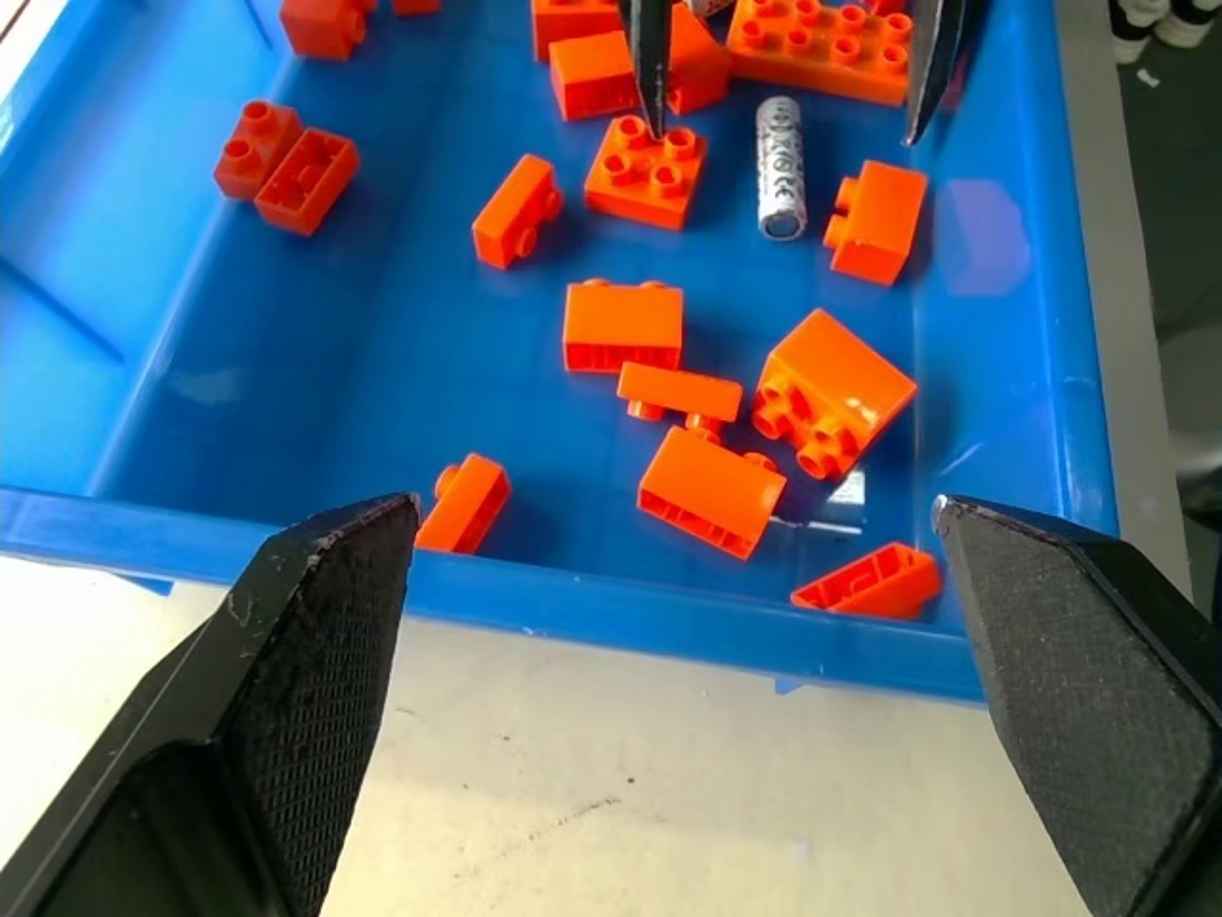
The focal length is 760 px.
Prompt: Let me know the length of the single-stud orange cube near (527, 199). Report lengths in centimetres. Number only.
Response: 3.2

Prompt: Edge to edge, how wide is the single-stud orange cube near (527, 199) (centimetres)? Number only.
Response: 1.5

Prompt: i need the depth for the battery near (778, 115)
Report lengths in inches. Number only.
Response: 8.7

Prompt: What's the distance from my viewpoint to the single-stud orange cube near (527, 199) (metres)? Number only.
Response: 0.207

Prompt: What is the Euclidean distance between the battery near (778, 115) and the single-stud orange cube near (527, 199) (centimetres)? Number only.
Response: 8.0

